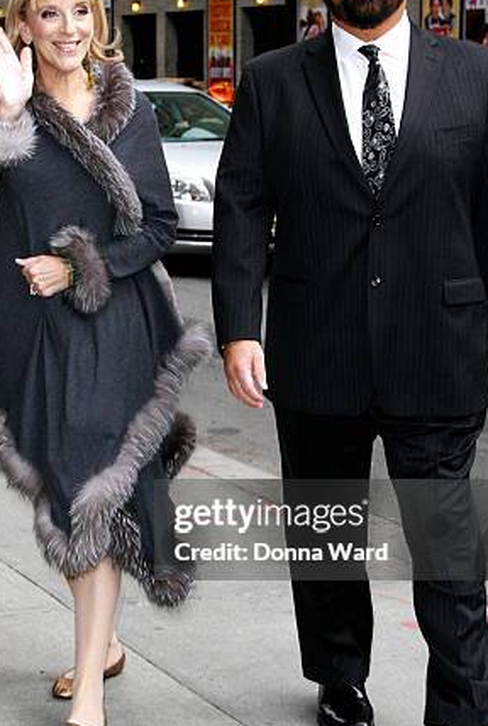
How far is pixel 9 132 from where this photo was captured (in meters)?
3.92

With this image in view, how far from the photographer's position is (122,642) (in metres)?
4.76

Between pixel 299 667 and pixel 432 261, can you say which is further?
pixel 299 667

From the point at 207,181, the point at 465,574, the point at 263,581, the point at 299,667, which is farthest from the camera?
the point at 207,181

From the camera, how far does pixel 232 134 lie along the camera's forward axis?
12.9ft

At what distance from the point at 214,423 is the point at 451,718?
4.69 m

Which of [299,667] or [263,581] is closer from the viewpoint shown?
[299,667]

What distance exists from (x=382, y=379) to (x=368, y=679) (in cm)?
106

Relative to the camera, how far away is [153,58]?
32.1 metres

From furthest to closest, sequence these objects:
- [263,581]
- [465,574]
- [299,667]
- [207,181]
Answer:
1. [207,181]
2. [263,581]
3. [299,667]
4. [465,574]

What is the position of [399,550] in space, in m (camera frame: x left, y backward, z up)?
(-0.55, -6.00, -0.67)

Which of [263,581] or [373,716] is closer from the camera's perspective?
[373,716]

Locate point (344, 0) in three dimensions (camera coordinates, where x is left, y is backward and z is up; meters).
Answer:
(-0.23, -3.75, 0.81)

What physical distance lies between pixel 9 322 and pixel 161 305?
1.23 ft

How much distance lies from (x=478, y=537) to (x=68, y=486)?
0.97m

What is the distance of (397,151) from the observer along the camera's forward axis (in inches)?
148

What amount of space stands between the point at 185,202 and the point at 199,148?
97 centimetres

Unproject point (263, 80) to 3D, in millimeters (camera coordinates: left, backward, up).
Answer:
(-46, -3918, 661)

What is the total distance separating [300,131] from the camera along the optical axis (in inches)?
151

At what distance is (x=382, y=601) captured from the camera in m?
5.23

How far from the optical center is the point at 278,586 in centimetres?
534

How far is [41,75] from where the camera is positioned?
4.11m

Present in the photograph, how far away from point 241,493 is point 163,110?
917 centimetres
